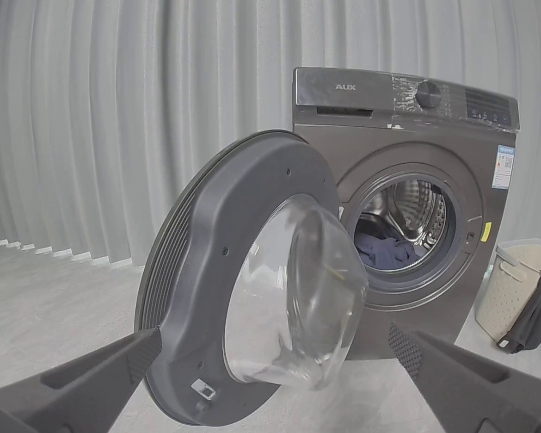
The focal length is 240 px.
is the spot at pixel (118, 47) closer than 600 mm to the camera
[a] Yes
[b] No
[b]
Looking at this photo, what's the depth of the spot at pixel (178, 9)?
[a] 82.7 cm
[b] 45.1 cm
[a]
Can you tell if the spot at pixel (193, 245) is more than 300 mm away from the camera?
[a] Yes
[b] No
[b]
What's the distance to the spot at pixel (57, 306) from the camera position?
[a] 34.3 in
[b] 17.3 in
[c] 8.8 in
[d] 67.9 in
[a]
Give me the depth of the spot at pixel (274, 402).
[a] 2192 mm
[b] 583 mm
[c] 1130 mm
[b]
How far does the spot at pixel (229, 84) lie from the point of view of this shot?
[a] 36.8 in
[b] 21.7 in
[a]
